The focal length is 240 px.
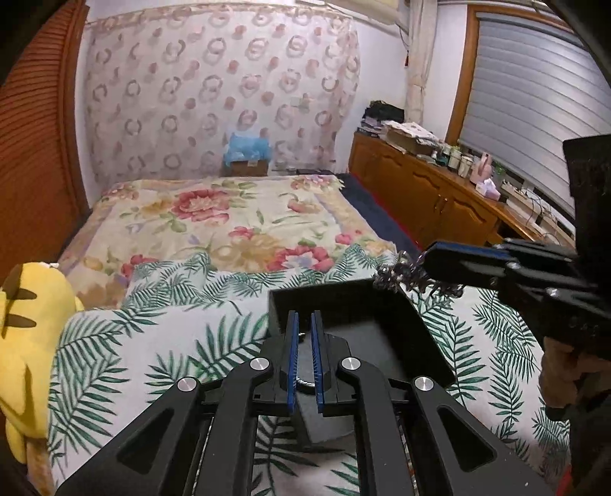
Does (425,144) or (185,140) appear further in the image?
(185,140)

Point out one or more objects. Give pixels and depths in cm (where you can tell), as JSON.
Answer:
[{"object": "ring-patterned curtain", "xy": [214, 95]}, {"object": "open black box", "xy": [382, 328], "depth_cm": 24.3}, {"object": "twisted metal bangle", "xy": [306, 382]}, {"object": "bed", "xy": [229, 213], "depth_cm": 92.7}, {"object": "yellow plush toy", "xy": [27, 328]}, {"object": "dark ornate hair clip", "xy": [397, 276], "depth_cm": 13.3}]

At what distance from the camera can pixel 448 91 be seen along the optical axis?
4.244ft

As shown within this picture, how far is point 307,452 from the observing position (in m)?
0.14

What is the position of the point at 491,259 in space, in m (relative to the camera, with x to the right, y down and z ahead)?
(0.093, 0.000, 0.091)

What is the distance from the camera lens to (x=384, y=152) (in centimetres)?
167.7

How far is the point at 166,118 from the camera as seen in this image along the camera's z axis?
4.359ft

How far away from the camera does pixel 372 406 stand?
5.7cm

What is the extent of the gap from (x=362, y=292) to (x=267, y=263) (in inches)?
20.28

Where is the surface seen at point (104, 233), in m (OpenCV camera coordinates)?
(-0.757, -0.100, 0.639)

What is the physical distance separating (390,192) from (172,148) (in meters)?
1.77

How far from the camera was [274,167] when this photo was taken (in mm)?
1951

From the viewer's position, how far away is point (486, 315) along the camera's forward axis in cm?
27.9

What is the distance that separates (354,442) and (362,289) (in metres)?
0.15

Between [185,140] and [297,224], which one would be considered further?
[185,140]

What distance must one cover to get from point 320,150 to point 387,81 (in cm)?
99.8

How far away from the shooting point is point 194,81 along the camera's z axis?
123.4 centimetres

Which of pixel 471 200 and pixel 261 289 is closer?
pixel 261 289
